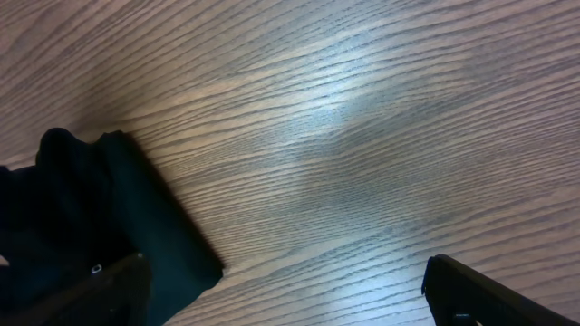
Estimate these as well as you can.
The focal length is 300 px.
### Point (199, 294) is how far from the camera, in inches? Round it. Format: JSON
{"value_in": 10}

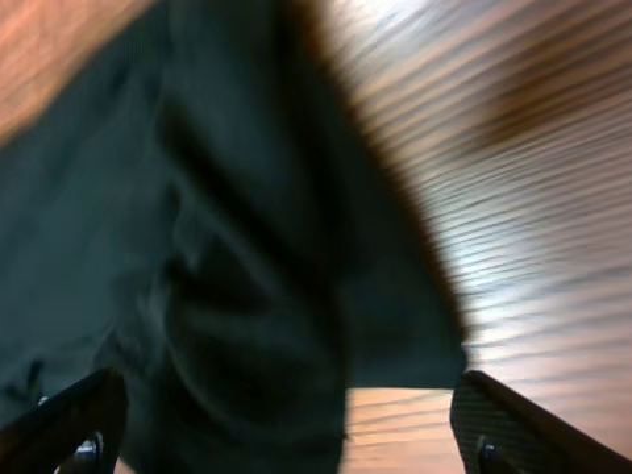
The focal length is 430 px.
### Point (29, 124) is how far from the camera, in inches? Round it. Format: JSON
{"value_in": 7}

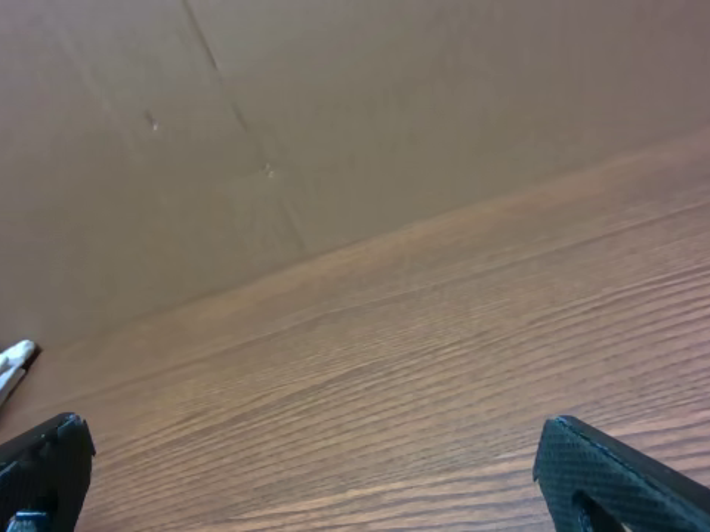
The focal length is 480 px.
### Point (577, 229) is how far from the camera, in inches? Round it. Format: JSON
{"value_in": 19}

